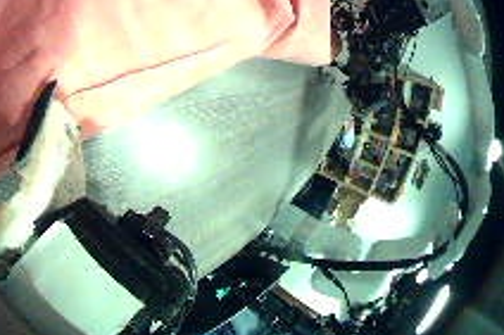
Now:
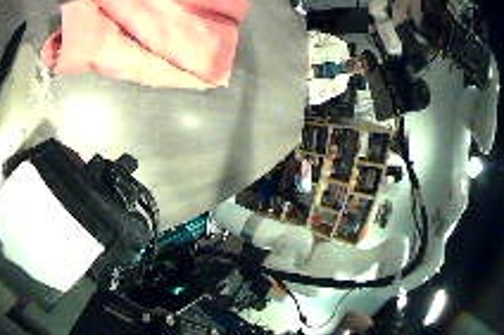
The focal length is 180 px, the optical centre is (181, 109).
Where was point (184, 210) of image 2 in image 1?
[227, 254]
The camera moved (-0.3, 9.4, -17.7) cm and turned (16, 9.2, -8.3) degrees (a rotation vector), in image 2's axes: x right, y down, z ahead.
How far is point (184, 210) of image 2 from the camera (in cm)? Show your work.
Same point in image 1: (227, 254)
Lens distortion: too large to triangulate
Depth ≈ 34.9 cm
